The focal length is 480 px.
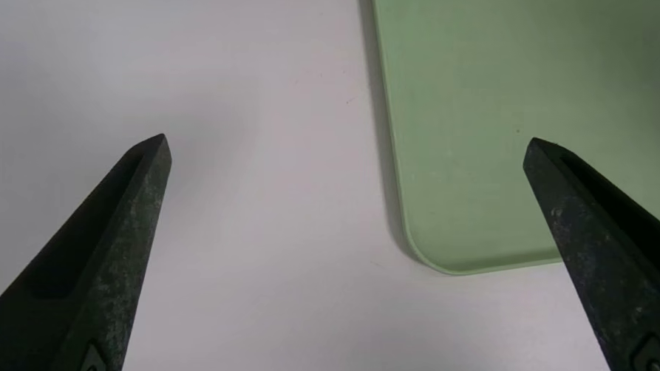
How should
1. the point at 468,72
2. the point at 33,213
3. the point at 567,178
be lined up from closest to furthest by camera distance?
the point at 567,178
the point at 33,213
the point at 468,72

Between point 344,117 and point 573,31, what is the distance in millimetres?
172

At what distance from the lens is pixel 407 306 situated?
0.306m

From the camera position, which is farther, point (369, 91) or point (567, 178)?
point (369, 91)

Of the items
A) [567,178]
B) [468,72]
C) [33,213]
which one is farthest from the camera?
[468,72]

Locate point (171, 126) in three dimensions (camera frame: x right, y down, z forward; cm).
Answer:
(-10.1, -3.8, 29.9)

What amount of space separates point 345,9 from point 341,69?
0.138 ft

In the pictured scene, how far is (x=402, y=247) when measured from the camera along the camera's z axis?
12.15 inches

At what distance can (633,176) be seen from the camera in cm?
32.7

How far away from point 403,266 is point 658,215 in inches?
6.98

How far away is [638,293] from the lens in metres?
0.083

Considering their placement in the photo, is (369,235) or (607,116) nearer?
(369,235)

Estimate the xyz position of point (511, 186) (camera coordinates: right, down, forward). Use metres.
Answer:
(0.119, 0.001, 0.317)

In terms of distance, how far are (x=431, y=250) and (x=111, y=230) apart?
0.249m

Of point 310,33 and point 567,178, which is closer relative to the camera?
point 567,178

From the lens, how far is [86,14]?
299 mm

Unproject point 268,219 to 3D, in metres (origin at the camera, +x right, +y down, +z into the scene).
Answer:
(-0.039, 0.021, 0.301)

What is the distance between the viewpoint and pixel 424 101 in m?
0.315

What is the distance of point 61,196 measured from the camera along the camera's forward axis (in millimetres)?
288

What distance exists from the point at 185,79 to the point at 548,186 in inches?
9.71

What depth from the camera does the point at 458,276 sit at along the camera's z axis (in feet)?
1.021

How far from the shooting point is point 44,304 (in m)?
0.071

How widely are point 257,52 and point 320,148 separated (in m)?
0.076
